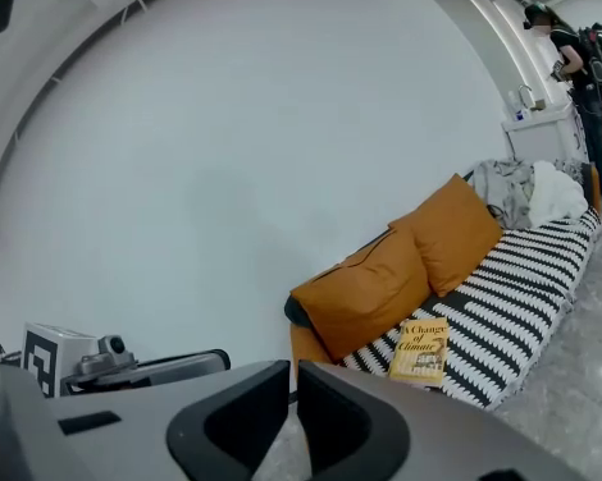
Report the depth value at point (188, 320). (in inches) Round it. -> 32 inches
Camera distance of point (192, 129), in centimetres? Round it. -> 75 centimetres
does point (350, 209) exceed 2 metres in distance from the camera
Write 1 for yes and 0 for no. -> 0
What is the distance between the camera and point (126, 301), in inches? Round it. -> 30 inches
